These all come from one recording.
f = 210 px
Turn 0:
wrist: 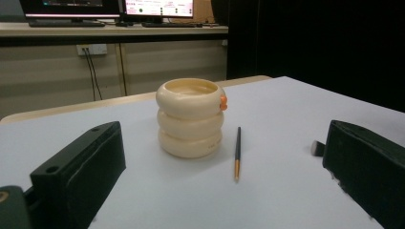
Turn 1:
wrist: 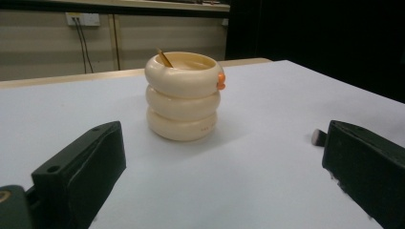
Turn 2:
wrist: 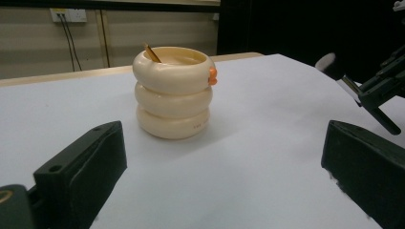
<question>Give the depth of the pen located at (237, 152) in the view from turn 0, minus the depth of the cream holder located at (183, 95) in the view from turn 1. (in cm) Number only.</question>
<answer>8.1</answer>
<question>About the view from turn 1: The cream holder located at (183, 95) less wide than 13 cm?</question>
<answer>Yep</answer>
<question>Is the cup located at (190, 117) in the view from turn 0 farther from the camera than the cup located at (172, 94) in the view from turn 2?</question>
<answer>Yep</answer>
